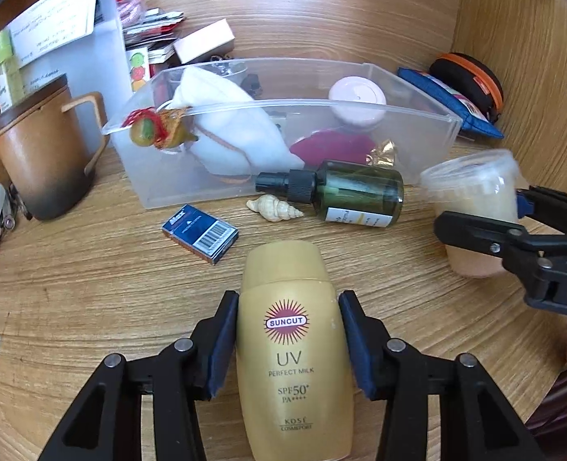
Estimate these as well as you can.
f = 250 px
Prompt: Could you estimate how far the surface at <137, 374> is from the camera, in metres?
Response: 0.063 m.

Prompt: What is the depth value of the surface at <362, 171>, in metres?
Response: 0.152 m.

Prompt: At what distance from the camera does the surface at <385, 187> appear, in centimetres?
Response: 14.8 cm.

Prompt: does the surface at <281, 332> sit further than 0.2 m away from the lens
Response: No.

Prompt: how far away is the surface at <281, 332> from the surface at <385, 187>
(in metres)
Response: 0.110 m.

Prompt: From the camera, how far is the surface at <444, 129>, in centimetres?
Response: 15.5 cm.

